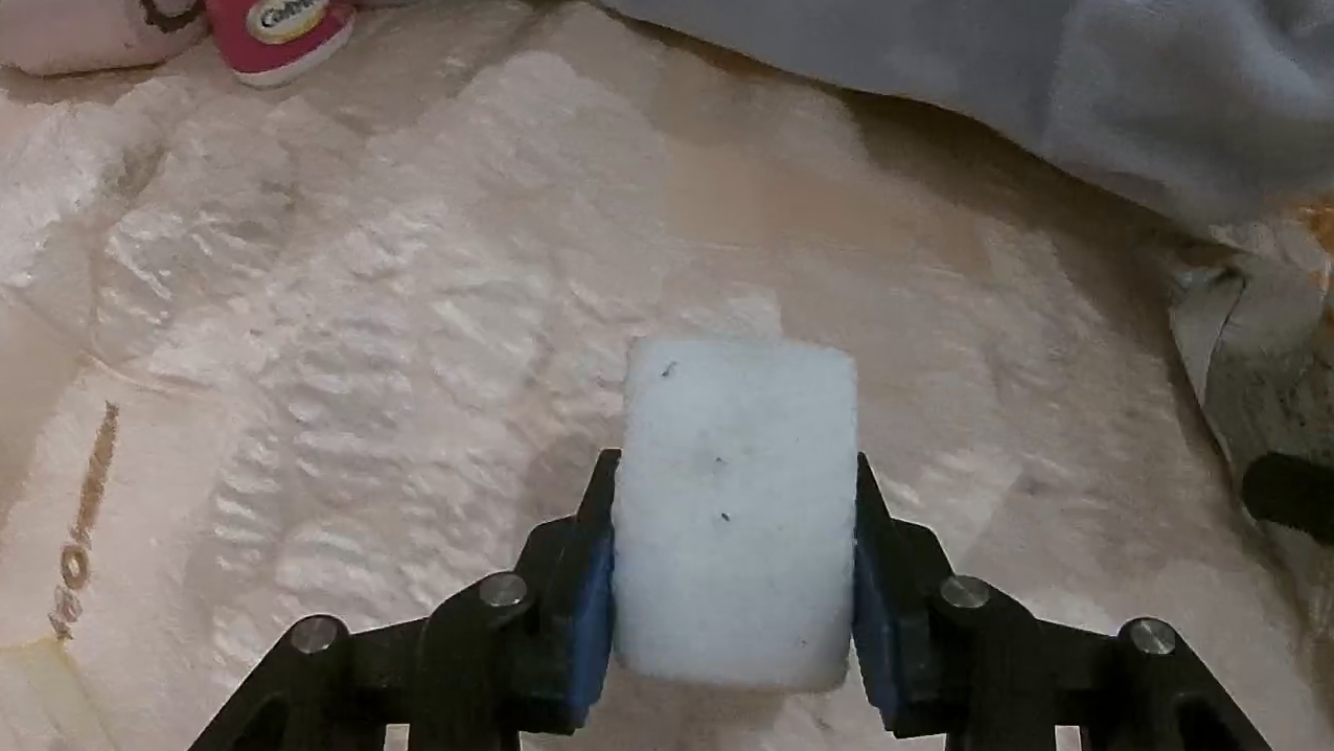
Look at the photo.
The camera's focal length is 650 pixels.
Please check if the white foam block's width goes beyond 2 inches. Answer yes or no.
No.
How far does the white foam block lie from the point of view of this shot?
3.8 inches.
